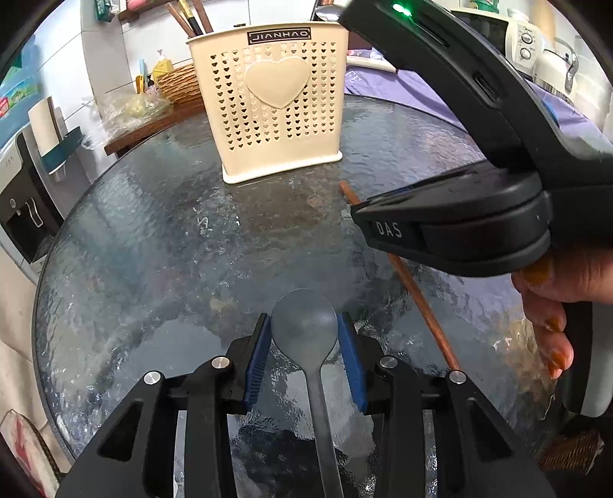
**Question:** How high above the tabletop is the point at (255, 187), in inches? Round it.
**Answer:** Approximately 0 in.

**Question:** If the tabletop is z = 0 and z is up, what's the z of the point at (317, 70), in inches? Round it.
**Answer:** Approximately 4 in.

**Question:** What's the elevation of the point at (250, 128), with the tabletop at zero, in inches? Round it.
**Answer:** Approximately 2 in.

